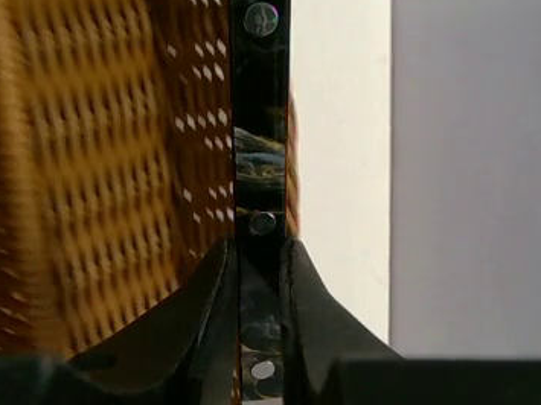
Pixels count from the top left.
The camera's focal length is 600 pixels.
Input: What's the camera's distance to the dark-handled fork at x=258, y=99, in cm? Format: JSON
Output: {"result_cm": 11.4}
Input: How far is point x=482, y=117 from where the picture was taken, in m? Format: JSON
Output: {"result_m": 0.358}
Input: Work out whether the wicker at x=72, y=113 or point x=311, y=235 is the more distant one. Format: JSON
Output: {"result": "point x=311, y=235"}
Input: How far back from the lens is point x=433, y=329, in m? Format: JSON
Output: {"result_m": 0.407}
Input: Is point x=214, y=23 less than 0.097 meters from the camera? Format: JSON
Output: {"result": false}
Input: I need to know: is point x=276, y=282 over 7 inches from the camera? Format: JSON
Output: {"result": false}
